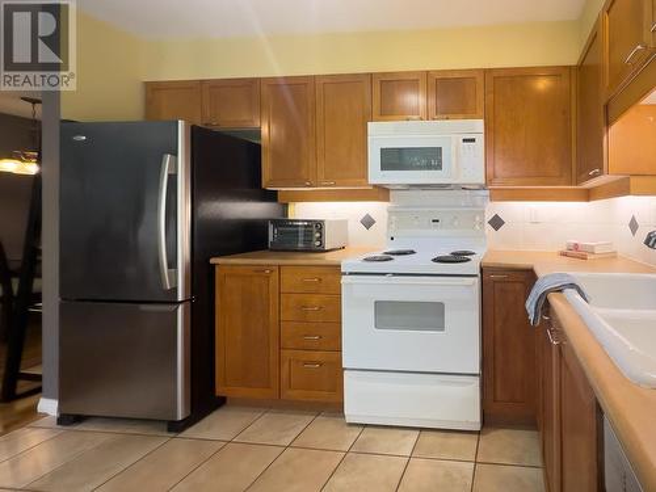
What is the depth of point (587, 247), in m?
3.095
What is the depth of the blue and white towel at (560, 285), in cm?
185.3
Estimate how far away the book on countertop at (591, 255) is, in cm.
310.1
